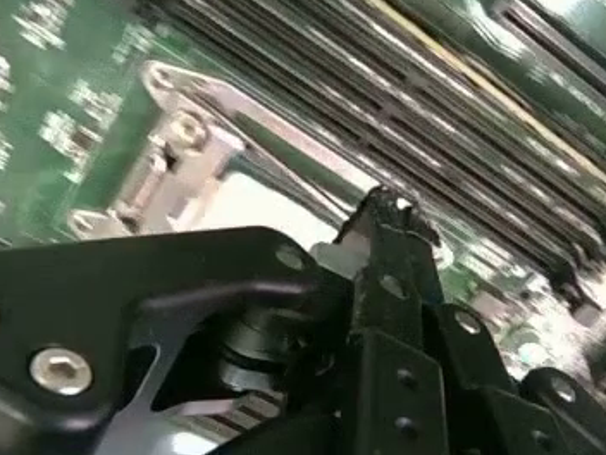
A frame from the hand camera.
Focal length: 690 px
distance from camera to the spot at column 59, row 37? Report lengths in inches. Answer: About 7.3 in from the camera.
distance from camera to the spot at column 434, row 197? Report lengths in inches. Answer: About 7.7 in from the camera.
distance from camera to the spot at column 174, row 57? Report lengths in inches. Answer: About 7.3 in from the camera.
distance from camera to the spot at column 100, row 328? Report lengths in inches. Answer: About 3.1 in from the camera.
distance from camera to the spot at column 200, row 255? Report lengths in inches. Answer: About 4.0 in from the camera.
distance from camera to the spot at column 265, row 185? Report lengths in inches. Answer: About 7.6 in from the camera.
